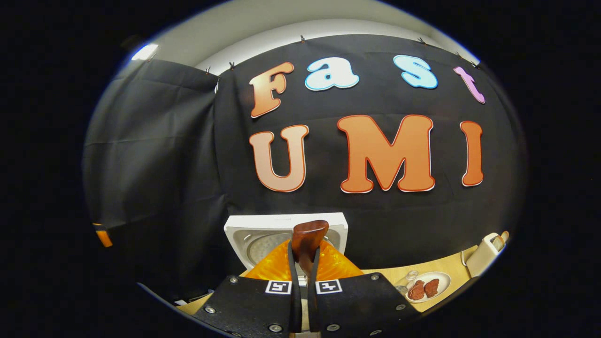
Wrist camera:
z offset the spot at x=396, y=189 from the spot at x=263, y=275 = 39.2 cm.
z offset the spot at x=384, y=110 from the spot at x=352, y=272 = 37.6 cm.
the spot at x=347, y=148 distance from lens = 52.5 cm.
